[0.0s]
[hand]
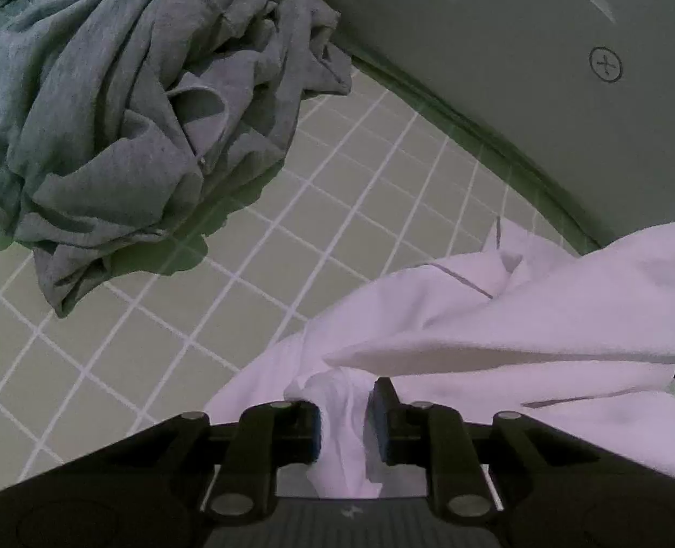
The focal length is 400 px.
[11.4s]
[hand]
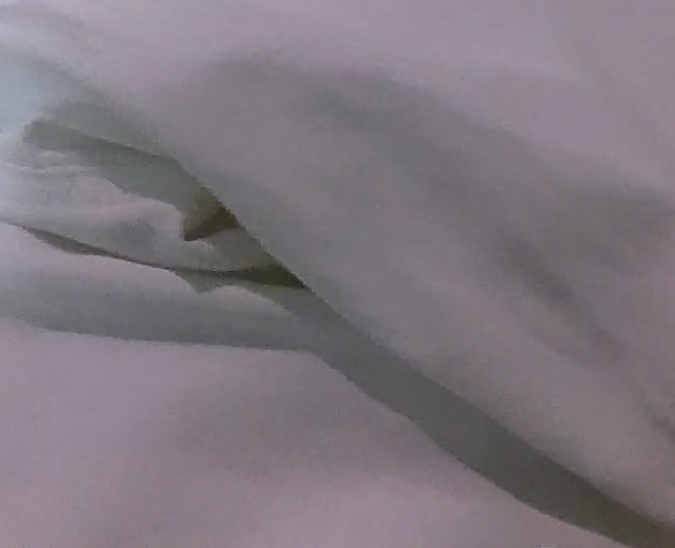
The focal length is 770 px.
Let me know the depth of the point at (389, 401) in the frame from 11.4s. 16.3 cm.
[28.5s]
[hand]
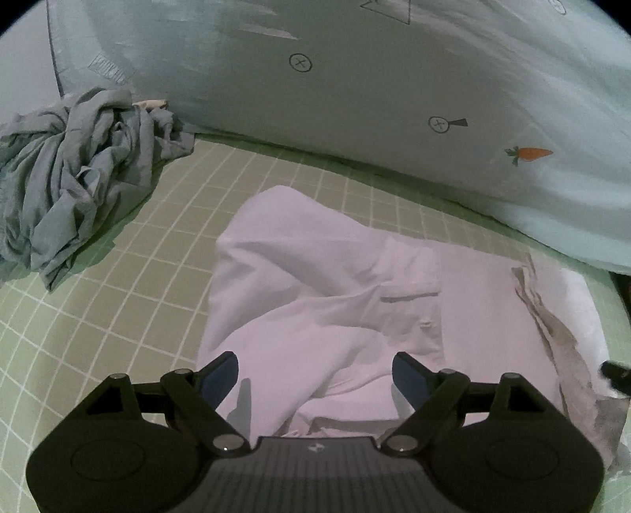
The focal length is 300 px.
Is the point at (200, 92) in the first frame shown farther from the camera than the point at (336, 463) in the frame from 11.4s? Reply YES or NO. YES.
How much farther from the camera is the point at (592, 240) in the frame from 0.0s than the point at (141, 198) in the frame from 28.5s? 5.8 cm.
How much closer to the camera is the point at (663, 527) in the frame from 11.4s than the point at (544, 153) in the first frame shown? 18.3 cm.
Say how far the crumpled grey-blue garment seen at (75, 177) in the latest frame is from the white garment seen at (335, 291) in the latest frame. 30.9 cm.
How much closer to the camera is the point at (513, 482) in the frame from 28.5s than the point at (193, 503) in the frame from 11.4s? 11.2 cm.
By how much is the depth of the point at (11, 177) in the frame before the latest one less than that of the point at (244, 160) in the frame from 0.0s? 7.1 cm.
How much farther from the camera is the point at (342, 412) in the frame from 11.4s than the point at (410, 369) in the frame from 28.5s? 4.8 cm.
